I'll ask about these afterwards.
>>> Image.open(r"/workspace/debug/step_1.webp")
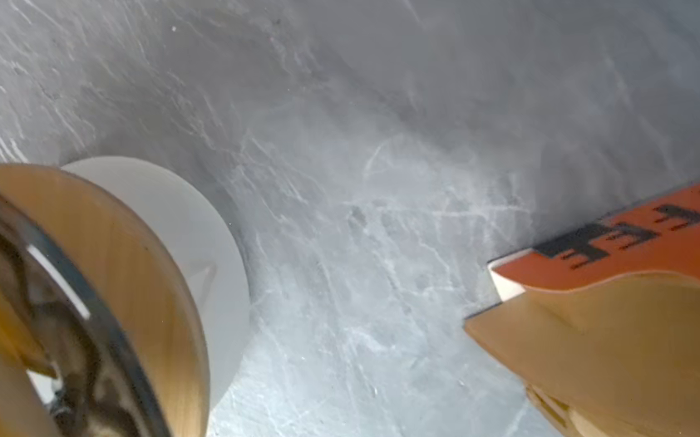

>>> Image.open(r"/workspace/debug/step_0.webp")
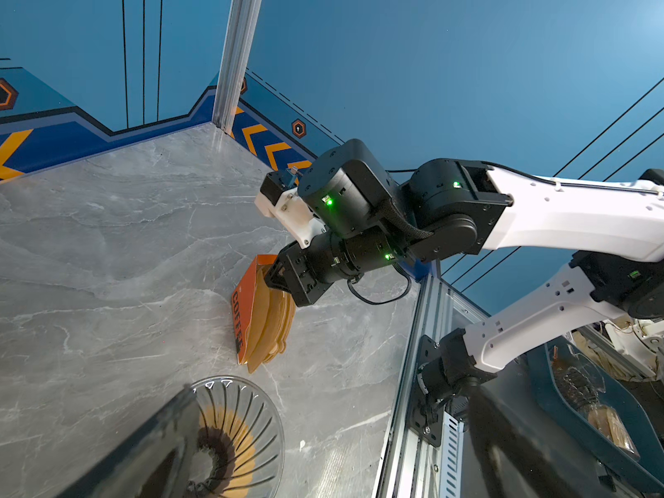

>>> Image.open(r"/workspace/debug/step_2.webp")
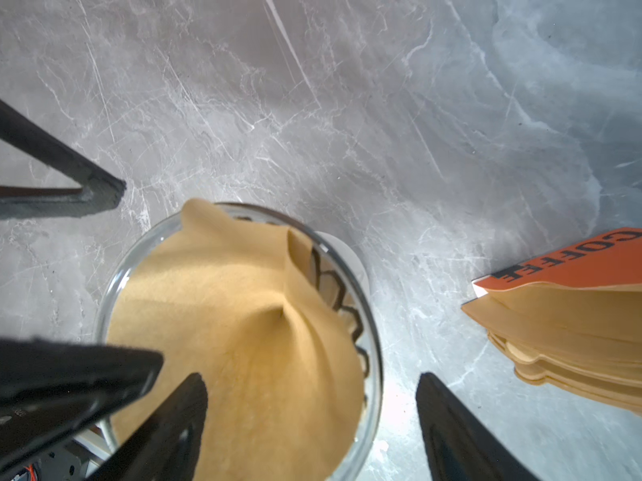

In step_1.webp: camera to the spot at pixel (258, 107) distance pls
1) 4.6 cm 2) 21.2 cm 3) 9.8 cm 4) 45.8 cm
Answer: 2)
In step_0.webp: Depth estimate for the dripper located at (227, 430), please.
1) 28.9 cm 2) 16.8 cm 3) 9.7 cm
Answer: 1)
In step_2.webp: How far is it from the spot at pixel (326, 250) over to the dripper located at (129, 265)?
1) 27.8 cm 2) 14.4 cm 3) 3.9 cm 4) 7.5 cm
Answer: 4)
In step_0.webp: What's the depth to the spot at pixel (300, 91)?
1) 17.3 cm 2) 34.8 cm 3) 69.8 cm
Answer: 3)
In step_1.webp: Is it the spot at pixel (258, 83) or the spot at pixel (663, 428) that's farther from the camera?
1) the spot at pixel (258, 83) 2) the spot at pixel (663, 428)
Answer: 1)
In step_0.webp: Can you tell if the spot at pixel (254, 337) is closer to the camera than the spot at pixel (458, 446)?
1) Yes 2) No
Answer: 1)
